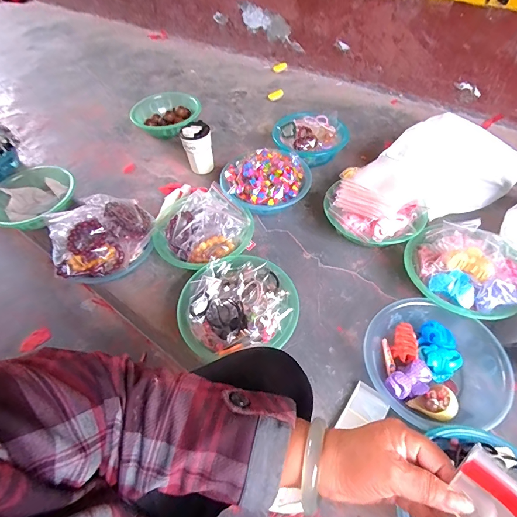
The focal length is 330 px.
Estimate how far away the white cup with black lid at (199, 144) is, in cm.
100.6
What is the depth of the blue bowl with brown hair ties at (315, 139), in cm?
104.0
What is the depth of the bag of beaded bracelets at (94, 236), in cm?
77.4
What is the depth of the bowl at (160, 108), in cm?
115.7
